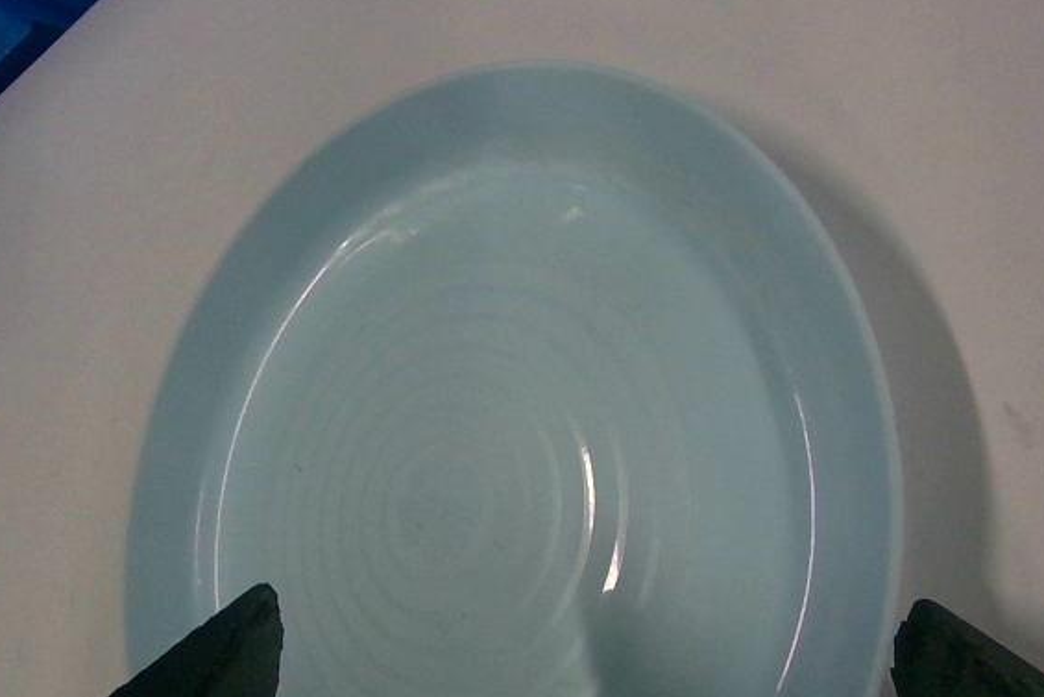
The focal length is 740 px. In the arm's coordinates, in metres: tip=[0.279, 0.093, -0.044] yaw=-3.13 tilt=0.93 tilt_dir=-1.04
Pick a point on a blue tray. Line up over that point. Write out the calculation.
Blue tray: at (509, 466)
Going straight down, the gripper lands at: (676, 619)
Error right in the picture ≈ -0.034 m
Error up in the picture ≈ 0.030 m
Picture right, in the arm's axes = (cos(yaw), sin(yaw)) = (cos(-3.13), sin(-3.13)) = (-1.000, -0.012)
Picture up, in the arm's axes = (-sin(yaw), cos(yaw)) = (0.012, -1.000)
Move = error right × picture right + error up × picture up = -0.034 × (-1.000, -0.012) + 0.030 × (0.012, -1.000) = (0.034, -0.030) m
Goal = tip + move = (0.279, 0.093) + (0.034, -0.030) = (0.313, 0.063) m
Distance to move = √(0.034² + (-0.030)²) = 0.045 m
Lined up before moving (within 0.02 m)? 0.045 ≥ 0.02, so no
